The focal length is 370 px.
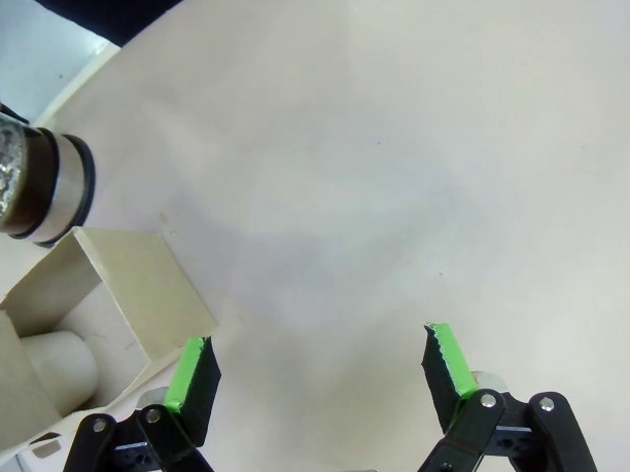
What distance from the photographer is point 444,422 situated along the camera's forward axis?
104 mm

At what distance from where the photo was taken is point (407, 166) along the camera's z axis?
0.786 feet

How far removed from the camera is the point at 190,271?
25.4 centimetres

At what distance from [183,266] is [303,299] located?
0.09 meters

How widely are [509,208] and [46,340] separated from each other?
35.2 cm

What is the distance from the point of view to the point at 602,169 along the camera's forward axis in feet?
0.72

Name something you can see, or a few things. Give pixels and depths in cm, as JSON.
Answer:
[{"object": "carrier", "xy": [111, 287], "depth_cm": 16.7}]

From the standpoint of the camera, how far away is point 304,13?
260 mm

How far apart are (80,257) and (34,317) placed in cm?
8.6

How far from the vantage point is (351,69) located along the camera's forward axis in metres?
0.25

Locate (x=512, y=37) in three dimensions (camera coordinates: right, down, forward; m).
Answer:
(0.155, -0.157, 0.236)

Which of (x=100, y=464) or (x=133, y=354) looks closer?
(x=100, y=464)

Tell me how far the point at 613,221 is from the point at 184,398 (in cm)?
29.1

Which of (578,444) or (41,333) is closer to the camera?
(578,444)

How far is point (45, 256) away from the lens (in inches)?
6.75

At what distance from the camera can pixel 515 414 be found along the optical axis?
0.280ft

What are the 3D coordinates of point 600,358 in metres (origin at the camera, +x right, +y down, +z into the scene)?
(0.211, 0.090, 0.208)

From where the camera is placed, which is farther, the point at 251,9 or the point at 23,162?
the point at 251,9
